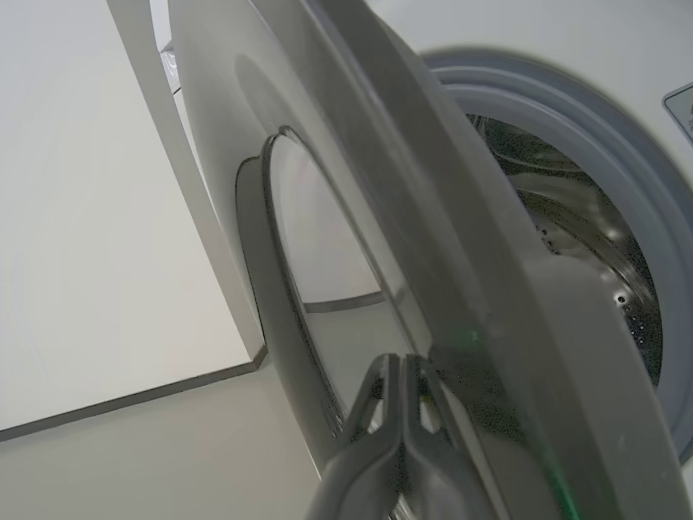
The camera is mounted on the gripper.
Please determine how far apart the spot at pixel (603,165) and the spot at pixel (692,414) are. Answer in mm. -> 137 millimetres
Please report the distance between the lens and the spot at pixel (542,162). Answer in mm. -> 246 millimetres
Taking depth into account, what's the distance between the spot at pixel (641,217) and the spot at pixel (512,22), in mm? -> 110 millimetres
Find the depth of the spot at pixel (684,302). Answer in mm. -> 218 millimetres
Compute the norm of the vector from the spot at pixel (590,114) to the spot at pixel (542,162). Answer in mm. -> 33 millimetres
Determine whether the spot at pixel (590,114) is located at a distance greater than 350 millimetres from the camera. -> no
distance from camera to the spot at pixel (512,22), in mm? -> 229 millimetres
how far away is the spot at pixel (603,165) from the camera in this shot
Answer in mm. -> 223 millimetres
